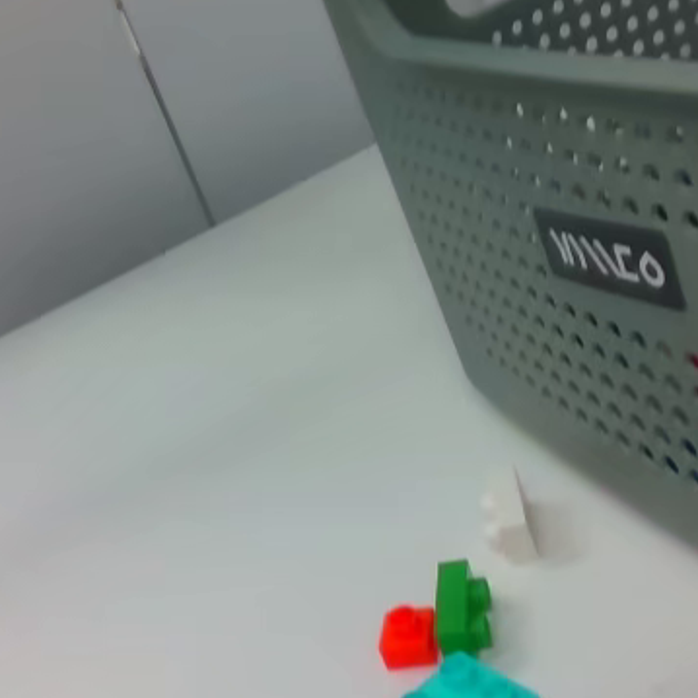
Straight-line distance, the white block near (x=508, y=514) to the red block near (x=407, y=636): 5.3 cm.
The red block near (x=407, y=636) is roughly 1.6 cm across.
